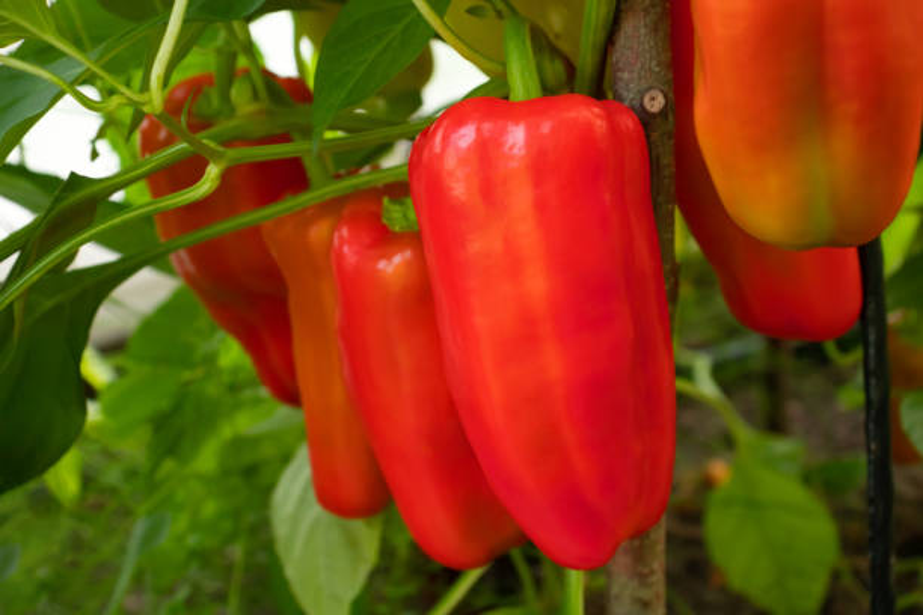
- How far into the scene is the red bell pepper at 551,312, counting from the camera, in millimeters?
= 370
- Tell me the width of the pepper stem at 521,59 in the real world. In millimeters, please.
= 8
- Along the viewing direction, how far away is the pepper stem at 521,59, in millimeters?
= 388
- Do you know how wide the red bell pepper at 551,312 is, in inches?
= 2.4
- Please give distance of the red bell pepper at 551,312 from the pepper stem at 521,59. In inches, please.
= 3.0
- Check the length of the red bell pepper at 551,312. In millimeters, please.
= 129
